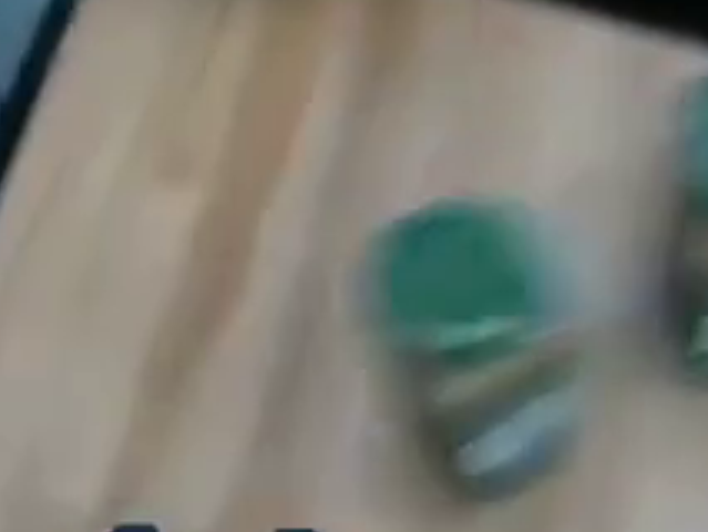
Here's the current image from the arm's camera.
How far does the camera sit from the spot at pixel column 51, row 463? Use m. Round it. approx. 0.40 m
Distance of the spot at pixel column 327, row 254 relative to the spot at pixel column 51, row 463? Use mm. approx. 135 mm
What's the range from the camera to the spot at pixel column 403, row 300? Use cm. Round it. approx. 28 cm
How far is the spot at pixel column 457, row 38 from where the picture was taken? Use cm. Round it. approx. 47 cm
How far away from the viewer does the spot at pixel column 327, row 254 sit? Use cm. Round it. approx. 43 cm
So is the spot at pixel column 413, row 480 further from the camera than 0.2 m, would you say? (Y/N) Y
